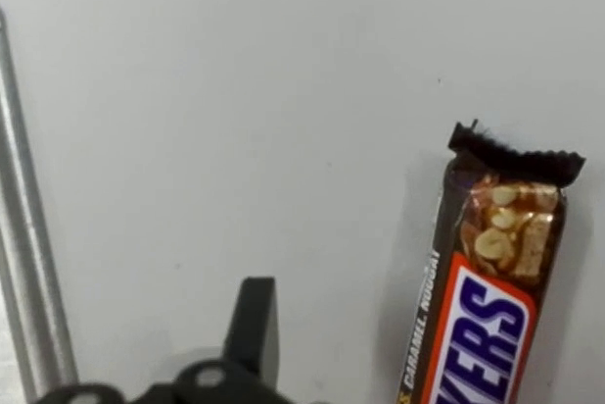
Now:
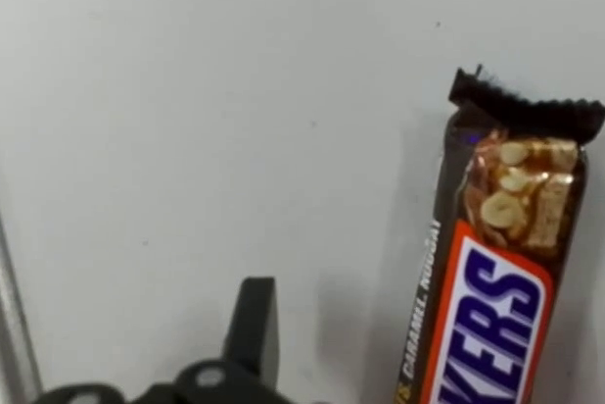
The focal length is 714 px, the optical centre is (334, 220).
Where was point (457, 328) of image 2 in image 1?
[453, 345]
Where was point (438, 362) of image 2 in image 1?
[435, 374]
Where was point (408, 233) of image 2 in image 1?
[410, 261]
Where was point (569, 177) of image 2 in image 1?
[550, 217]
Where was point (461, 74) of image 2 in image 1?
[459, 126]
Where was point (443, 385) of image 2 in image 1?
[440, 395]
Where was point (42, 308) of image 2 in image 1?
[83, 323]
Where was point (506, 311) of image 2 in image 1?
[495, 331]
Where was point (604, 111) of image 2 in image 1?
[581, 160]
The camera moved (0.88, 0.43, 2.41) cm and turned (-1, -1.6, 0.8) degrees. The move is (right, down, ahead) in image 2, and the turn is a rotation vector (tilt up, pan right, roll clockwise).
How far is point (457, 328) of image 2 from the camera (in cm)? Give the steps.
Same point in image 1: (453, 345)
Lens distortion: small
Without the rotation = (453, 345) rotated by (1, 1.6, -0.8) degrees = (475, 331)
Shift in x = 475 - 457 = 18 px
Pixels from centre = 475 - 334 = 141 px
Depth = (focal length × move right - pixels from centre × move ahead) / shift = (714 × 0.88 - 141 × 2.41) / 18 = (628.32 - 339.81) / 18 = 288.51 / 18 = 16.0 cm
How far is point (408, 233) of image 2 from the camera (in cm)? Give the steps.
Same point in image 1: (410, 261)
Lens distortion: small
Without the rotation = (410, 261) rotated by (1, 1.6, -0.8) degrees = (431, 247)
Shift in x = 431 - 408 = 23 px
Pixels from centre = 431 - 334 = 97 px
Depth = (focal length × move right - pixels from centre × move ahead) / shift = (714 × 0.88 - 97 × 2.41) / 23 = (628.32 - 233.77) / 23 = 394.55 / 23 = 17.2 cm
